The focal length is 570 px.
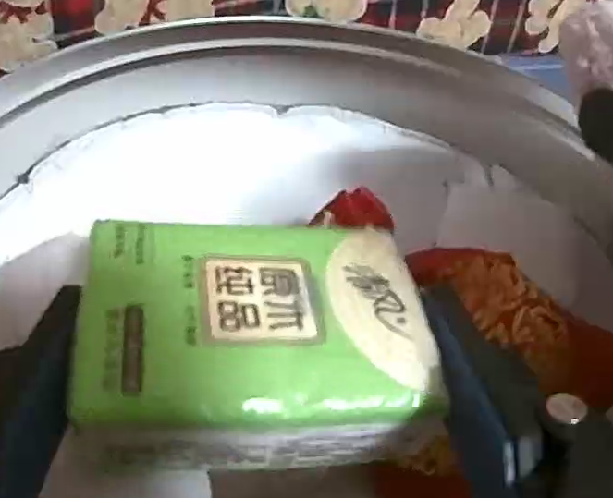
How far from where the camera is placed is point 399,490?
14.4 cm

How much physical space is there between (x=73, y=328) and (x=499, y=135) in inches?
8.49

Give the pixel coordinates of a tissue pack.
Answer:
[254,334]

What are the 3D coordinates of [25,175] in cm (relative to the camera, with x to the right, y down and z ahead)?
(-11.8, -2.8, 21.6)

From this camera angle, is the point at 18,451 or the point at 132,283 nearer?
the point at 18,451

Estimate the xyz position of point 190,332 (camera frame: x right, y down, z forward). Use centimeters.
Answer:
(-2.0, 1.5, 9.9)

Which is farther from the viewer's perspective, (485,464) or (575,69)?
(575,69)

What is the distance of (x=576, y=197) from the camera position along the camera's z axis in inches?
9.08

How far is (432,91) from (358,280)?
0.179 metres

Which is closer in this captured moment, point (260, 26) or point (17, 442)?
point (17, 442)

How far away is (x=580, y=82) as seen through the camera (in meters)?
0.148

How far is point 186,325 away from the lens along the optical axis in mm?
99

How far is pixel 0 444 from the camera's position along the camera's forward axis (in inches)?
2.87

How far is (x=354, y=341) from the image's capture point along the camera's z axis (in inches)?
4.05

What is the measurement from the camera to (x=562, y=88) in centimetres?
37.8

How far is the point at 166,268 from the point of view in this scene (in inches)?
4.11

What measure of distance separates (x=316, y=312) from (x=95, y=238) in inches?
1.77

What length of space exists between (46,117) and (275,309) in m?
0.162
